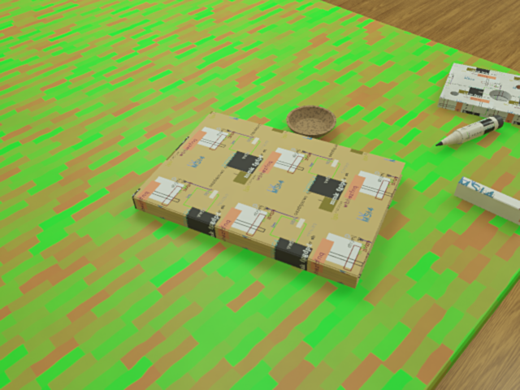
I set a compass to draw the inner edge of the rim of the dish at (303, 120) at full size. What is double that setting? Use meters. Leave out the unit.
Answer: 0.05
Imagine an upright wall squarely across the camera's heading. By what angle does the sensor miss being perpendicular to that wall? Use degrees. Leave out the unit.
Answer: 46
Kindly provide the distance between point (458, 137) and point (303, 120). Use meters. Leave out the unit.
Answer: 0.18
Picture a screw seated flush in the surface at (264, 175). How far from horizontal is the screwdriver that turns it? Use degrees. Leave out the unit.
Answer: 90
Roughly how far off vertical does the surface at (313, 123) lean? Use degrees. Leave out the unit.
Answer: 90
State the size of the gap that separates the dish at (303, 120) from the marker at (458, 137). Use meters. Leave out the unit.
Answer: 0.12
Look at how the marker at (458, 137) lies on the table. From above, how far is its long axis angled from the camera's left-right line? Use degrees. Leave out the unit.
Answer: 27
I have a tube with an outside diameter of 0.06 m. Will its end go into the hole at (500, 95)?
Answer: No.
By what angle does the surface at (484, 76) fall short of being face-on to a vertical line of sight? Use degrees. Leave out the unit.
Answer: 0
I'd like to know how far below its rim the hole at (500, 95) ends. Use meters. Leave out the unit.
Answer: 0.01
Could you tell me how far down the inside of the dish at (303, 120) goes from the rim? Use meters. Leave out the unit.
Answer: 0.01
